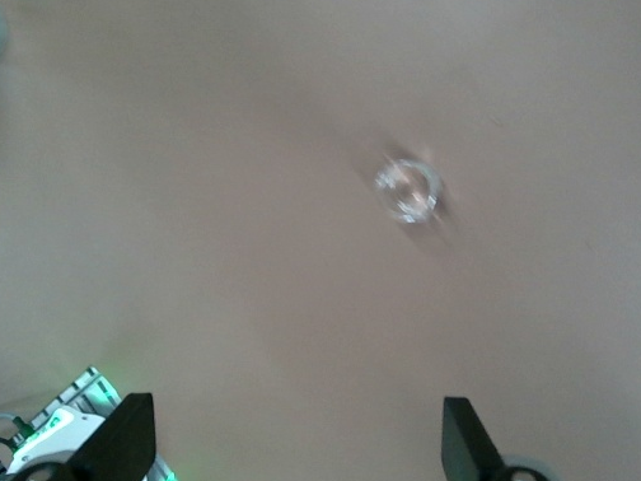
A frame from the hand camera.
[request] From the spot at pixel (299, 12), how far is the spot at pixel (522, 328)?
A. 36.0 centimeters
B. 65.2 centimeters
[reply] A.
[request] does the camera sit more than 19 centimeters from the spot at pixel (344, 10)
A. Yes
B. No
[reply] A.
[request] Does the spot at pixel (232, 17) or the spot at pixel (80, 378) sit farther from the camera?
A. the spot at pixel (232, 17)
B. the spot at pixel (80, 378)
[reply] B.
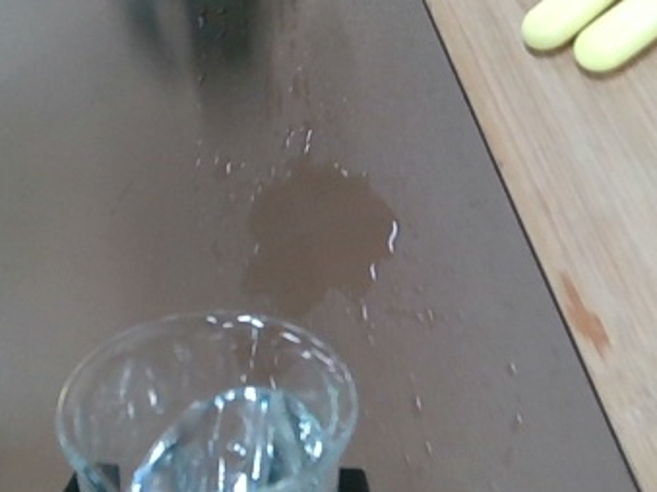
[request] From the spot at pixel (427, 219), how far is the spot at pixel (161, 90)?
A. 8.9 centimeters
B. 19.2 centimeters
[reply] B.
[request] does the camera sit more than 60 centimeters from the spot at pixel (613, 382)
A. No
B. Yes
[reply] A.
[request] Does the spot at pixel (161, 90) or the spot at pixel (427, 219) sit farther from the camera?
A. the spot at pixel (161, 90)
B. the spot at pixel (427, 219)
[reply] A.
